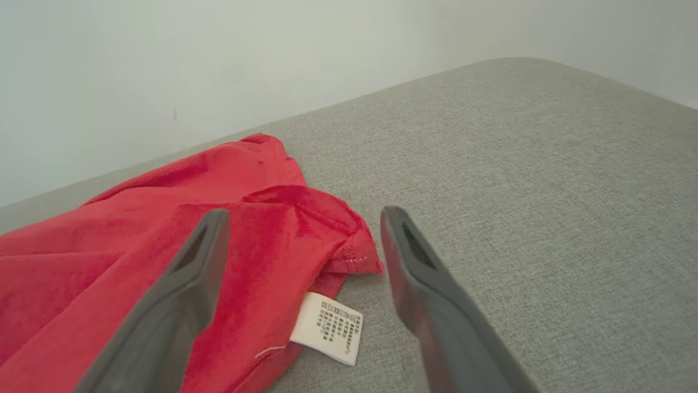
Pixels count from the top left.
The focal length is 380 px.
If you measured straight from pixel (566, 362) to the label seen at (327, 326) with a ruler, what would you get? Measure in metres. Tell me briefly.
The straight-line distance between pixel (566, 362) and the label seen at (327, 326) is 0.103 metres.
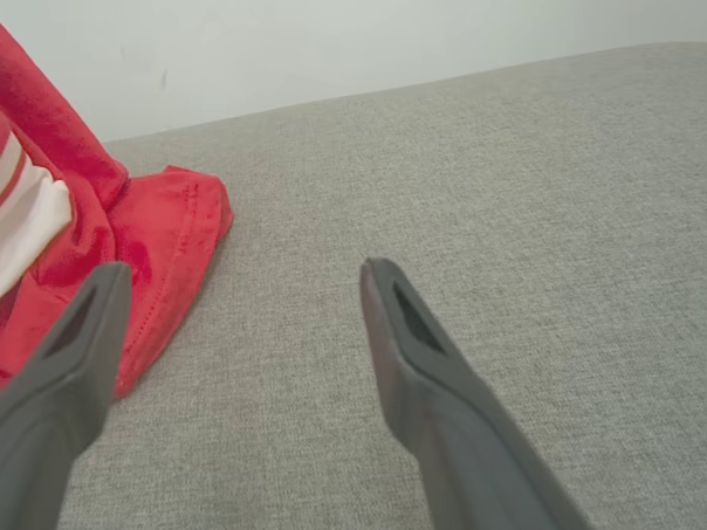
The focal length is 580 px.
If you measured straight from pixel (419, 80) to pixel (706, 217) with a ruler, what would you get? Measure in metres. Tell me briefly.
The straight-line distance between pixel (419, 80) and pixel (706, 217) is 0.413 metres.
